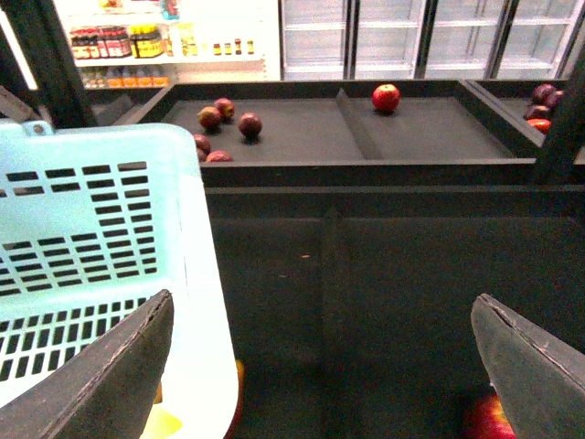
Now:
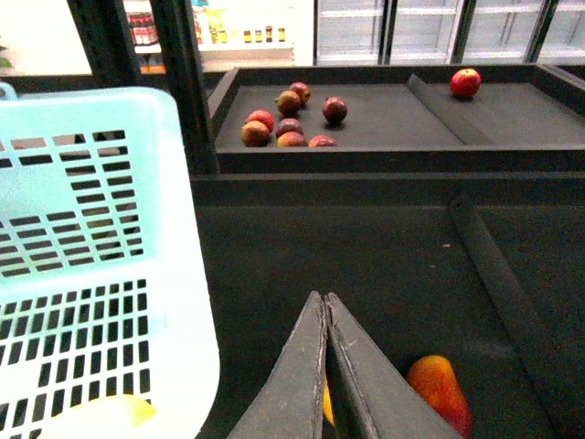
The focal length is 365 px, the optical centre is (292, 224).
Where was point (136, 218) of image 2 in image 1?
[152, 239]
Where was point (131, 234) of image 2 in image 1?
[146, 254]
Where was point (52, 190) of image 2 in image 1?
[78, 214]
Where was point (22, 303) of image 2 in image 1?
[45, 317]
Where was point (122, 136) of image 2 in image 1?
[144, 167]
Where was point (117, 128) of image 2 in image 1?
[140, 160]
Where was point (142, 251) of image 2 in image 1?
[155, 269]
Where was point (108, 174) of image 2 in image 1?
[129, 200]
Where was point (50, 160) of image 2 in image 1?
[78, 187]
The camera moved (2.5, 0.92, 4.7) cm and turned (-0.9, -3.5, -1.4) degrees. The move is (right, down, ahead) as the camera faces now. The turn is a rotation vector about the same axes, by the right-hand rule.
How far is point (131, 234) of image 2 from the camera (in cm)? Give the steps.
Same point in image 1: (146, 254)
Lens distortion: small
Corrected for the turn = (146, 254) rotated by (0.9, 3.5, 1.4) degrees = (171, 244)
Parallax in x = 171 - 131 = 40 px
Pixels from centre = 171 - 292 = -121 px
Depth = (focal length * move right - pixels from centre * move ahead) / parallax = (365 * 2.5 - (-121) * 4.7) / 40 = (912.5 - (-568.7)) / 40 = 1481.2 / 40 = 37.0 cm
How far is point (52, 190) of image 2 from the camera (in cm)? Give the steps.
Same point in image 1: (78, 214)
Lens distortion: small
Corrected for the turn = (78, 214) rotated by (0.9, 3.5, 1.4) degrees = (107, 204)
Parallax in x = 107 - 52 = 55 px
Pixels from centre = 107 - 292 = -185 px
Depth = (focal length * move right - pixels from centre * move ahead) / parallax = (365 * 2.5 - (-185) * 4.7) / 55 = (912.5 - (-869.5)) / 55 = 1782 / 55 = 32.4 cm
